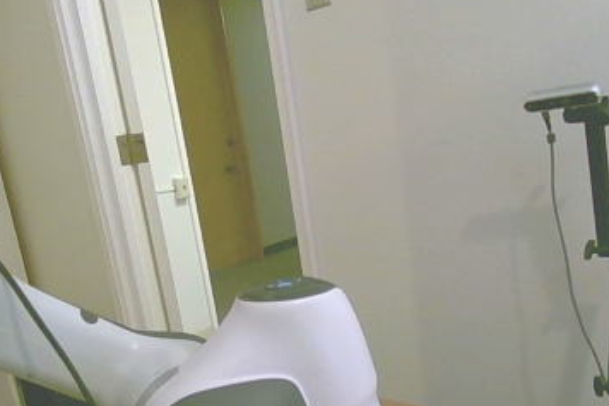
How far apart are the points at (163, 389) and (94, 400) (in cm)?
9.8
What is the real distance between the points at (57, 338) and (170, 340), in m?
0.09
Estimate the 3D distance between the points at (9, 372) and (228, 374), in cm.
16.5
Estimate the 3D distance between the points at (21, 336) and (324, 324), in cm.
20.8
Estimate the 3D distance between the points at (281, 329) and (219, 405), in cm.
6.3
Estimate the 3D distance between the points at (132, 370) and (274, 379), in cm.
13.4
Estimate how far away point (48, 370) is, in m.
0.48
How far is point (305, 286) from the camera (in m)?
0.46
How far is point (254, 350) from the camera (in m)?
0.44
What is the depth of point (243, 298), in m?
0.46
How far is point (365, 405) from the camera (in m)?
0.47
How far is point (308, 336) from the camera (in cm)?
44.4
